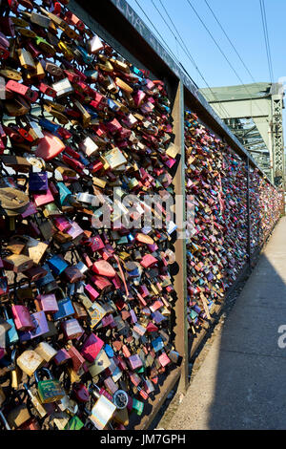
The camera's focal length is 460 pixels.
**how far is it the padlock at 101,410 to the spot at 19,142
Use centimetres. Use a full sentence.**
The vector from the padlock at 101,410 to the spot at 19,142 has a length of 45.2 cm.

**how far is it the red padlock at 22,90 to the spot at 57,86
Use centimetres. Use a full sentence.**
The vector from the red padlock at 22,90 to the spot at 57,86 has a length of 9.2 cm.

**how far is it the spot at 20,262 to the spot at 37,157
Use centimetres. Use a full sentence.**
The vector from the spot at 20,262 to the spot at 37,157 has a length of 16.4 cm.

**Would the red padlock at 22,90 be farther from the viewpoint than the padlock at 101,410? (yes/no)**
No

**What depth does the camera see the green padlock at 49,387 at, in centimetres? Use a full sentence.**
From the lens, the green padlock at 49,387 is about 66.1 cm away.

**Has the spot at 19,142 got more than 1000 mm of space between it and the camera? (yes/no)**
No

